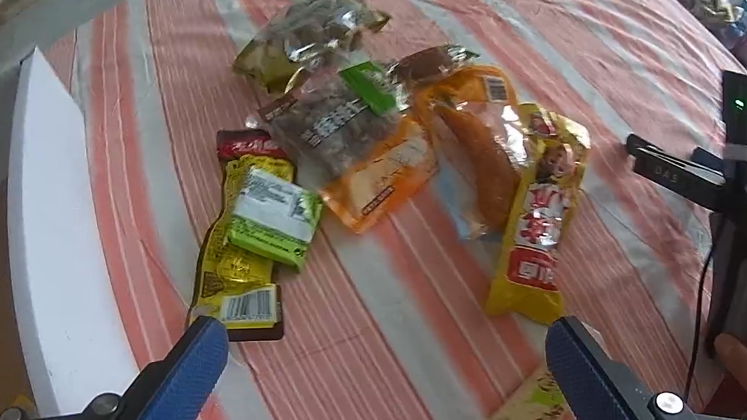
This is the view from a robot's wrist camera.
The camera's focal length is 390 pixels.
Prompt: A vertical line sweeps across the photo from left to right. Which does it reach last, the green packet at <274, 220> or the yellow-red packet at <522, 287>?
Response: The yellow-red packet.

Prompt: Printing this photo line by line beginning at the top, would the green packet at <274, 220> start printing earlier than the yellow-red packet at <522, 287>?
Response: Yes.

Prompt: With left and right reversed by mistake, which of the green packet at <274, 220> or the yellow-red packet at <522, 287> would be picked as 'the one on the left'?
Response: The yellow-red packet.

